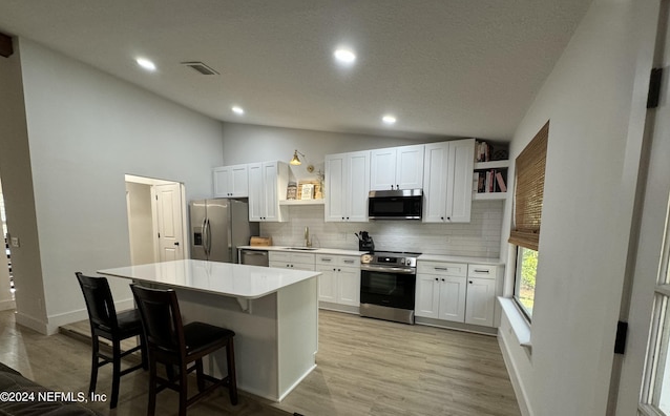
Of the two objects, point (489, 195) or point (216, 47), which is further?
point (489, 195)

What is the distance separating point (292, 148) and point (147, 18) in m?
2.86

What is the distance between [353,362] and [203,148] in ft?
15.0

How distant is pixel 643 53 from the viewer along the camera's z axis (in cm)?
82

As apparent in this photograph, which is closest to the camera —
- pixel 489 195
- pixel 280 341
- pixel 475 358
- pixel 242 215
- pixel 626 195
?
pixel 626 195

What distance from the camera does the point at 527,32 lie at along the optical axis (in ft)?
4.69

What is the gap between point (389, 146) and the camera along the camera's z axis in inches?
164

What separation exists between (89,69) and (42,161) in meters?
1.34

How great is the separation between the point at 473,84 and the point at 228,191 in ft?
14.7

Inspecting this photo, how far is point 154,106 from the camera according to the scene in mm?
4165

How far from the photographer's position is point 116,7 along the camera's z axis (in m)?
2.05

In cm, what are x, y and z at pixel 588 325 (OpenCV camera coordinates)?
(105, 49, 108)

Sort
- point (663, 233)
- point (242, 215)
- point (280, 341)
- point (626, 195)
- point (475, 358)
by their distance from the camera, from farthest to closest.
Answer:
point (242, 215) → point (475, 358) → point (280, 341) → point (626, 195) → point (663, 233)

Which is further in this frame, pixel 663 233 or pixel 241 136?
pixel 241 136

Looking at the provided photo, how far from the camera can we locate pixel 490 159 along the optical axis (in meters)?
3.46

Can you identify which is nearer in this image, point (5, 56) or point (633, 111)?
point (633, 111)

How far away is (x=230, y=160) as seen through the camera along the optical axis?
17.8 feet

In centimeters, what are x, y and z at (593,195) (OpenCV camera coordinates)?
(111, -5, 111)

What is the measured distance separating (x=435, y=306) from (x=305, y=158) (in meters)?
3.18

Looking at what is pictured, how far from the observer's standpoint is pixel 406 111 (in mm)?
2856

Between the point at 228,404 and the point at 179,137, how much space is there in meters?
4.24

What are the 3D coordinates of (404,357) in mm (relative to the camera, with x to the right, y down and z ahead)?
(726, 1561, 2708)

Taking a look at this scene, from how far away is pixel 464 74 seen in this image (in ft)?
6.31
